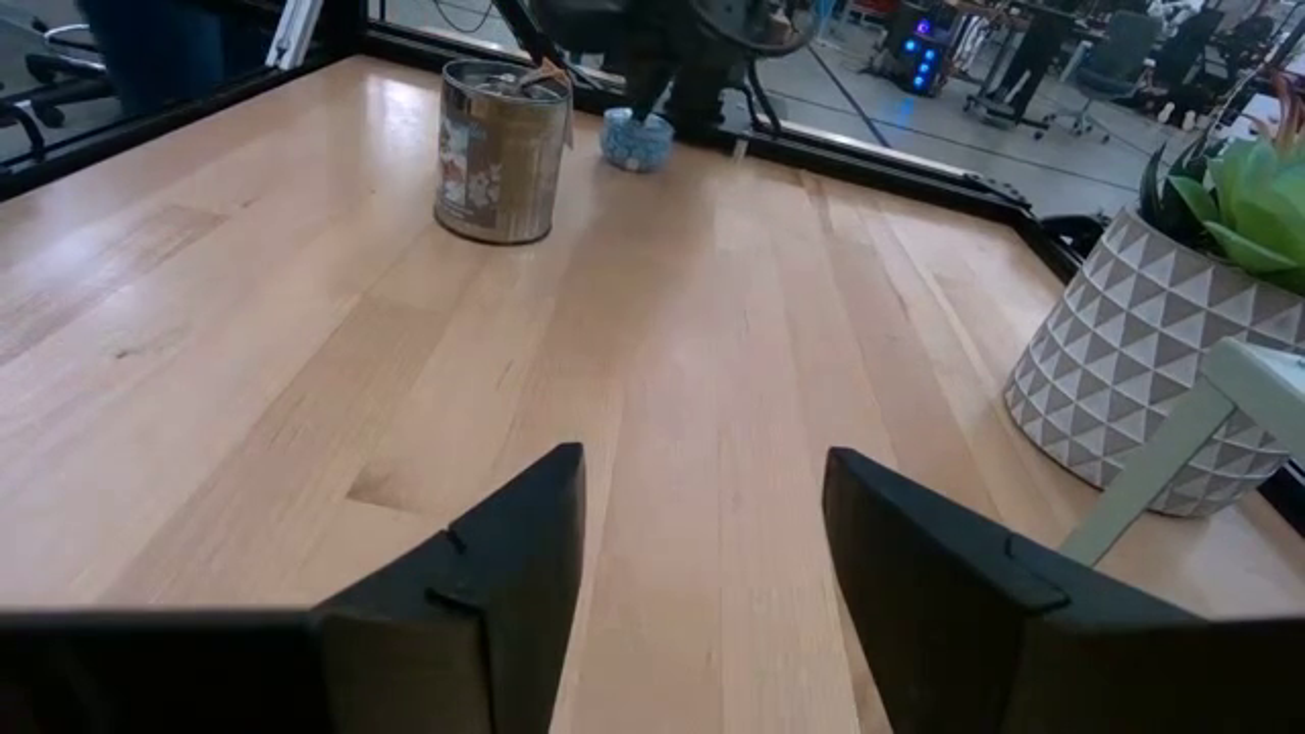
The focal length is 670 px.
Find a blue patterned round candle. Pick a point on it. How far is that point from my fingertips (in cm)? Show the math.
Where the fingertips would meet: pixel (713, 475), depth ≈ 10.9 cm
Blue patterned round candle: pixel (633, 141), depth ≈ 55.5 cm
Ahead = object depth − fingertip depth = 55.5 − 10.9 = 44.6 cm
Right of the fingertips ≈ -2.4 cm
Down from the fingertips ≈ -20.3 cm
Total distance = √(ahead² + right² + down²) = √(44.6² + (-2.4)² + (-20.3)²) = 49.1 cm
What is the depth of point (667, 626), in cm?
23.0
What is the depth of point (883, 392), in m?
0.386
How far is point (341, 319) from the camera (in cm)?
32.3
